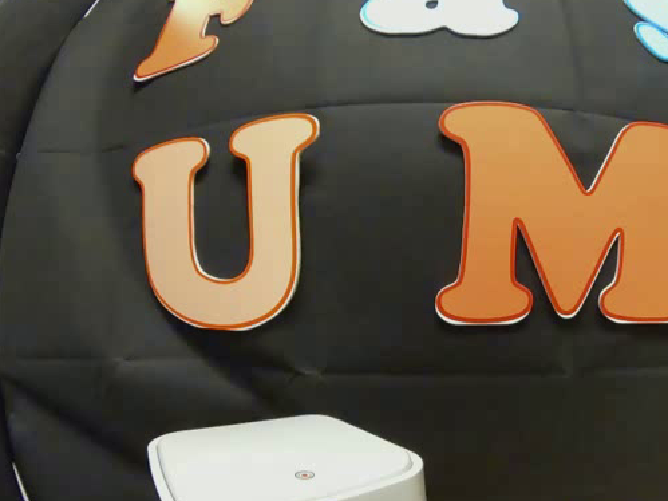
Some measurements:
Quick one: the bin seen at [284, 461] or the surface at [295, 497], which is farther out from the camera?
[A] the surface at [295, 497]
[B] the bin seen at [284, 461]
[B]

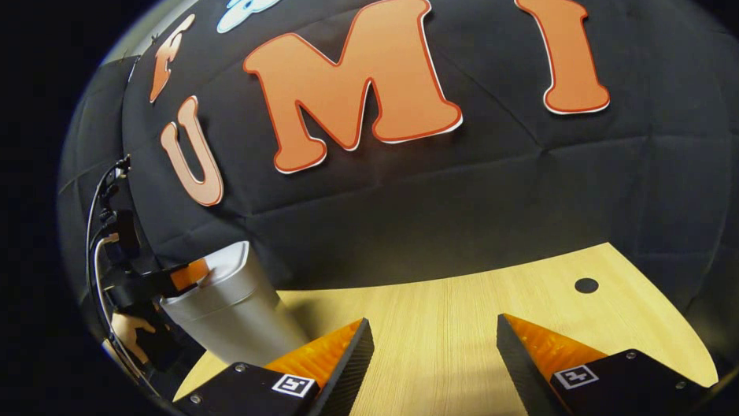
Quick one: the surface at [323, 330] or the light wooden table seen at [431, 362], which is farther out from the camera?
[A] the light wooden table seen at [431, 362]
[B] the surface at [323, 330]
[B]

